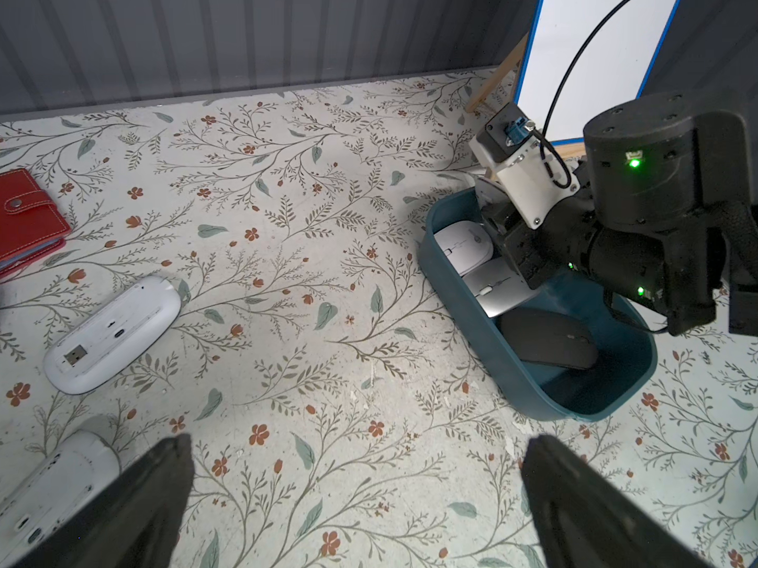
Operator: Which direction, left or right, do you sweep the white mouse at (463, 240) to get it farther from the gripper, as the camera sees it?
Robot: right
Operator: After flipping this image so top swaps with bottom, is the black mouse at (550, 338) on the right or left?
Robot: right
